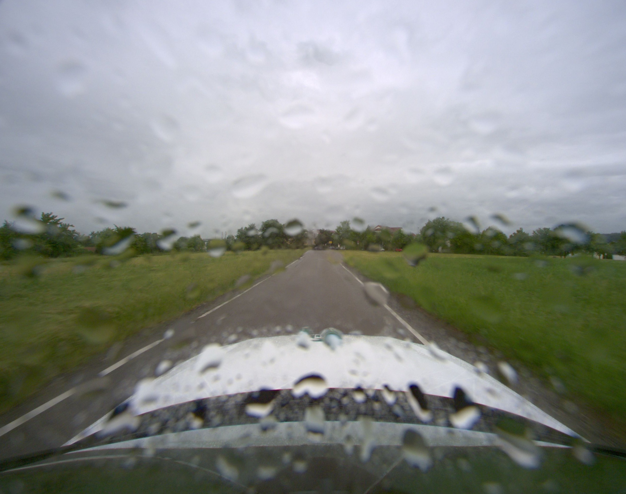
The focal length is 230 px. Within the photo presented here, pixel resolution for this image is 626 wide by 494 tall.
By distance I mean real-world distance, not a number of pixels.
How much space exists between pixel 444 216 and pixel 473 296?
2814 inches

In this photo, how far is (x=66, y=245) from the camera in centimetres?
4503

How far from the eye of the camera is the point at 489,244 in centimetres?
6400

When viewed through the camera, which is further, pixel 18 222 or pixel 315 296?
pixel 18 222

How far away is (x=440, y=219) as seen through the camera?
69.0 metres

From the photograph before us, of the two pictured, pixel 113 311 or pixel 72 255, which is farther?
pixel 72 255

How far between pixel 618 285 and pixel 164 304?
1200 centimetres

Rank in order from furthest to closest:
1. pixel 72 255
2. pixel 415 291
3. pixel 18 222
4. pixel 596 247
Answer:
pixel 596 247 → pixel 72 255 → pixel 18 222 → pixel 415 291

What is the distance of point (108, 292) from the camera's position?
7.80 meters

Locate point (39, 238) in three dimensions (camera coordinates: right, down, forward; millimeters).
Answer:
(-48562, -1298, 40954)

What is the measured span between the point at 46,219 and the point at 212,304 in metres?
60.3

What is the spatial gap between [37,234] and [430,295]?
2050 inches

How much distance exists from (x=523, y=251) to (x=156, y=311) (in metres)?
102

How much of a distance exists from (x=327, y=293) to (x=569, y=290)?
6.12 meters

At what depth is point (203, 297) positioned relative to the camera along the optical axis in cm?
700

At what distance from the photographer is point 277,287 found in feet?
29.3

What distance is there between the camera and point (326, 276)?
39.5 feet

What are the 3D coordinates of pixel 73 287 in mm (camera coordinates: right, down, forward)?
(-9217, 1544, 8837)

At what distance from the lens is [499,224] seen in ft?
259

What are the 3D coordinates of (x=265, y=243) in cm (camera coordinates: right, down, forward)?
(-1675, -77, 7545)

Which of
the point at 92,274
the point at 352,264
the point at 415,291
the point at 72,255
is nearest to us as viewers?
the point at 415,291

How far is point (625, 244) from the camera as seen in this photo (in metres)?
59.9

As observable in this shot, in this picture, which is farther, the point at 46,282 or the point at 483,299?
the point at 46,282
